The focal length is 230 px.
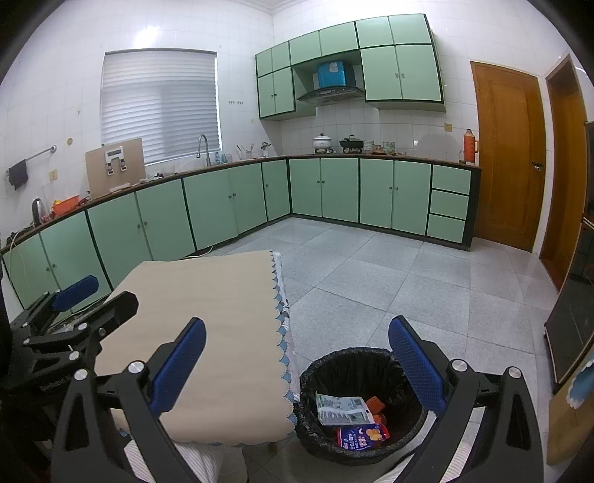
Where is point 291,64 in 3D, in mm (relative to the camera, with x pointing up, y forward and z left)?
(2369, 2139, 72)

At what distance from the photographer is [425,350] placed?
0.279ft

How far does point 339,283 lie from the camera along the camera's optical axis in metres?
1.488

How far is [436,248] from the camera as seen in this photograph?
1.834m

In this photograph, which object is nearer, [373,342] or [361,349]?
[361,349]

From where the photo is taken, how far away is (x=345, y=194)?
238.3cm

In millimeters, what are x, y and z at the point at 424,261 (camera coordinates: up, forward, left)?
(-63, 1660, -1038)

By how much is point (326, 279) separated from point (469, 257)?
135.0 cm

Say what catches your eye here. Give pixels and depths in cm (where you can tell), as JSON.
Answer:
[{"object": "blue snack packet", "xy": [362, 436], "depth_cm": 44.0}, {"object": "white printed wrapper", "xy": [343, 409], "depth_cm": 53.8}, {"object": "table", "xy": [208, 327]}, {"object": "black-lined trash bin", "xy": [362, 405], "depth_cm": 55.8}]

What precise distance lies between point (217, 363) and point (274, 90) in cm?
316.7

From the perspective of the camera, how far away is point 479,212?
1926mm

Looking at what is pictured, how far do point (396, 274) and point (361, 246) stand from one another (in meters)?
0.528

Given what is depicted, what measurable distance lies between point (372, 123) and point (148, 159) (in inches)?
101.11

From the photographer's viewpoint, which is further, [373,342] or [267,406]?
[373,342]

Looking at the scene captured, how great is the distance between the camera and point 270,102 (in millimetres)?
2579

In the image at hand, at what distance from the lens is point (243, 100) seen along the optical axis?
98.95 inches

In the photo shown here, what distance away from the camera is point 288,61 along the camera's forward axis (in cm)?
214.0
